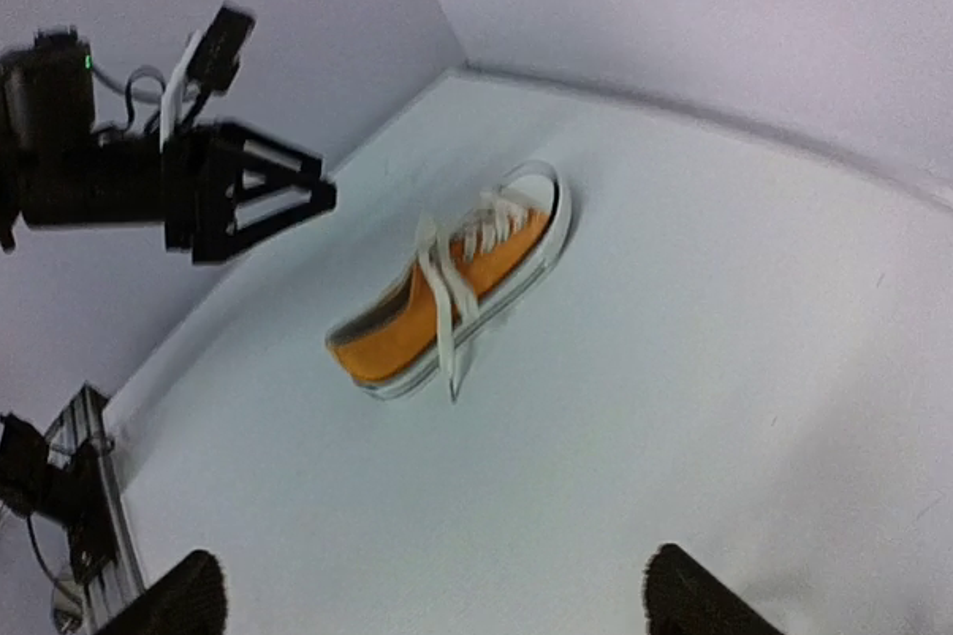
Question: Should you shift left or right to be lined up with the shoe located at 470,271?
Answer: right

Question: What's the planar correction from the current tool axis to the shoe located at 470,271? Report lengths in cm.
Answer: right 2.8 and down 9.6

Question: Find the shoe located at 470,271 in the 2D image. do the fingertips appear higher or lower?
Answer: lower

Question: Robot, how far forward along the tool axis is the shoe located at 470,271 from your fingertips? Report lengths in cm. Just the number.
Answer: 37.4

